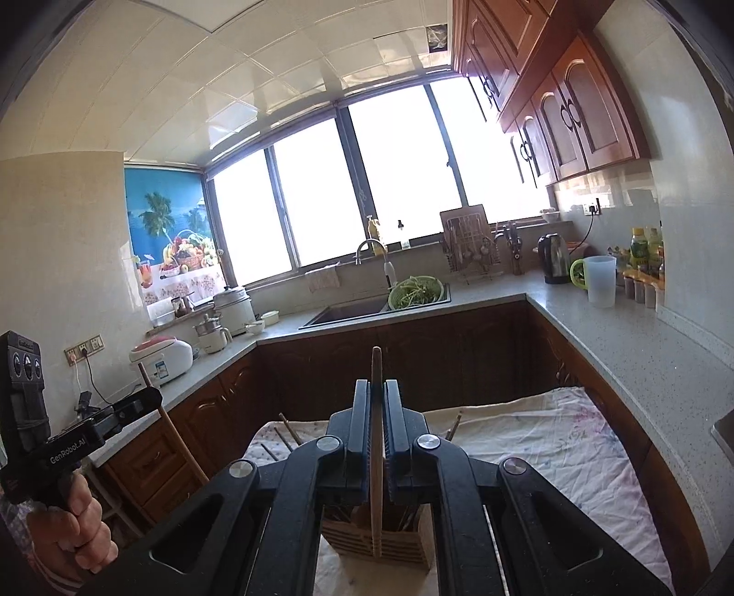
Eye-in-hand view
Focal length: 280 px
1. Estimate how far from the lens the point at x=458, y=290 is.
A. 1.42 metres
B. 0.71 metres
A
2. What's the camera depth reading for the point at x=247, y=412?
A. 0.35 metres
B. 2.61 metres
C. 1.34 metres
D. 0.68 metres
C
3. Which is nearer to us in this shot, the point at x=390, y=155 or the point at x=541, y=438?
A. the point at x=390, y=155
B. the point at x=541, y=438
B
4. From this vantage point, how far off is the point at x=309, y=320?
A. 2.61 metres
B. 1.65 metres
B
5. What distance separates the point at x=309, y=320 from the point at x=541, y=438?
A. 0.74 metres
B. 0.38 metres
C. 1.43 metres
C
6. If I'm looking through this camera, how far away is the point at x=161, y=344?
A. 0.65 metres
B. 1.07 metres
B
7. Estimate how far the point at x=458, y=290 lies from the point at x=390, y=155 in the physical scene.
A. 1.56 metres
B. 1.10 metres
B
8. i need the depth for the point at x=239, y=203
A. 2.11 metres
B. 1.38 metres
A
